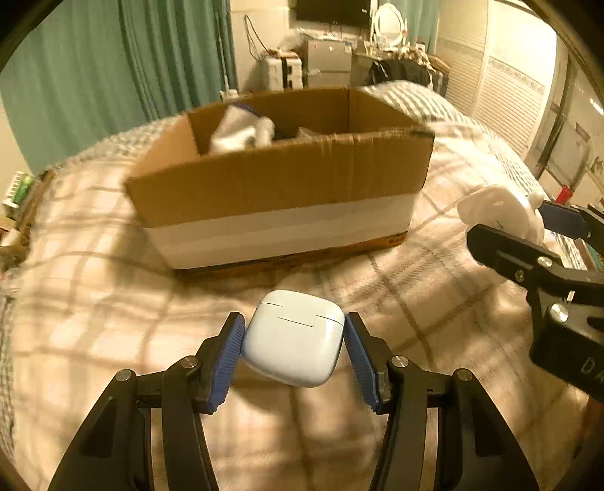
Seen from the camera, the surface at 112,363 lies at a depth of 9.6 centimeters.
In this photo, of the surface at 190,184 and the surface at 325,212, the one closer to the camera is the surface at 190,184.
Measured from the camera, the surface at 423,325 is 13.4 centimeters away.
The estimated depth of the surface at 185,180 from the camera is 12.1 centimeters.
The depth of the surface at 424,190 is 21.9 centimeters.
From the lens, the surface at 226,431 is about 9.7 centimeters away.
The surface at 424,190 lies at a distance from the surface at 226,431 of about 27.7 centimeters.
